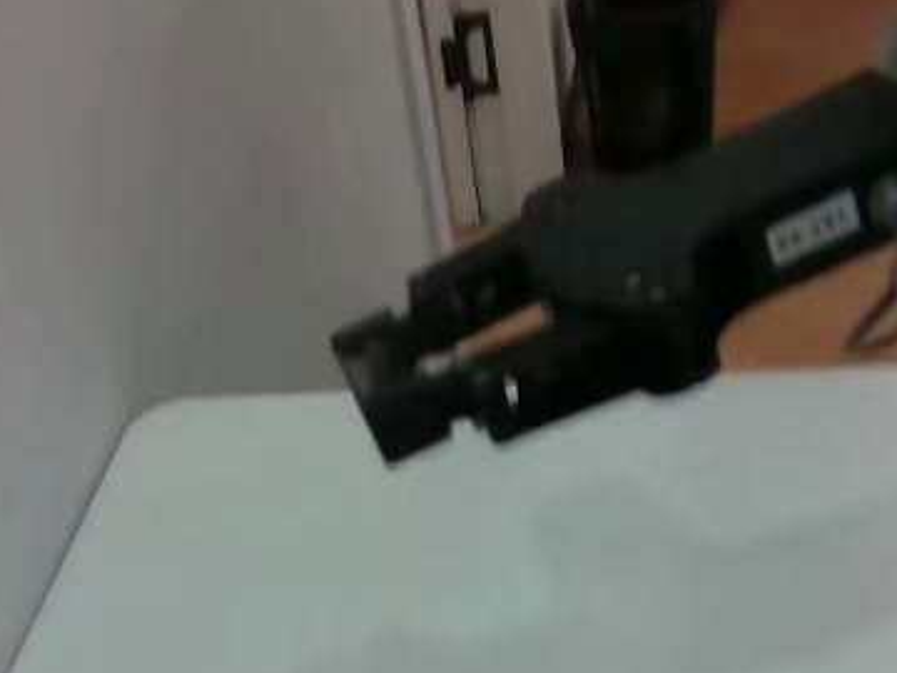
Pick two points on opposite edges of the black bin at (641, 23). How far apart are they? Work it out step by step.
Actual size: about 17.8 cm
Opposite edges: (581, 73), (713, 67)
Apparent size = sqrt((713 - 581)^2 + (73 - 67)^2) = 132 px
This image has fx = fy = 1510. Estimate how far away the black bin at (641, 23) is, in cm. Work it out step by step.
Distance = focal length * actual size / apparent size = 1510 * 17.8 / 132 = 203.6 cm
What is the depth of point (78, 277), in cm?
68.3
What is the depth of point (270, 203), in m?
0.94
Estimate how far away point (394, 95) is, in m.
1.26
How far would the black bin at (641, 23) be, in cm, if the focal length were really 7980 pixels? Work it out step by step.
Distance = focal length * actual size / apparent size = 7980 * 17.8 / 132 = 1076.1 cm
